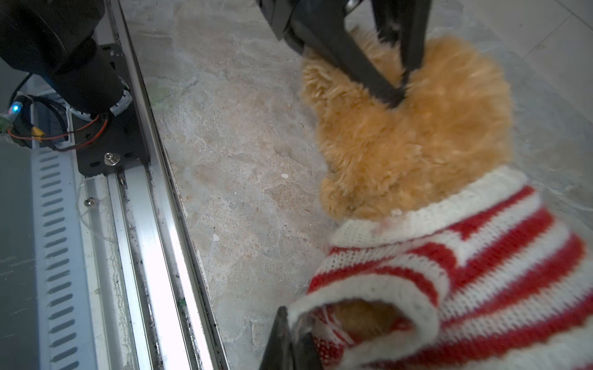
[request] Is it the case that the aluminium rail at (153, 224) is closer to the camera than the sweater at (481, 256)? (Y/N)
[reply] N
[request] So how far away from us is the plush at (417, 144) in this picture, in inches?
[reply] 4.4 inches
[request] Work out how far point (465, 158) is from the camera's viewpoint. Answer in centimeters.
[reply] 10.4 centimeters
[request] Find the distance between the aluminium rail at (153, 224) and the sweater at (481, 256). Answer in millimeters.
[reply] 271 millimeters
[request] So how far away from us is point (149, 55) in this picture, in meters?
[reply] 0.327 meters
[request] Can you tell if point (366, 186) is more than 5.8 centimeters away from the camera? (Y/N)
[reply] Y
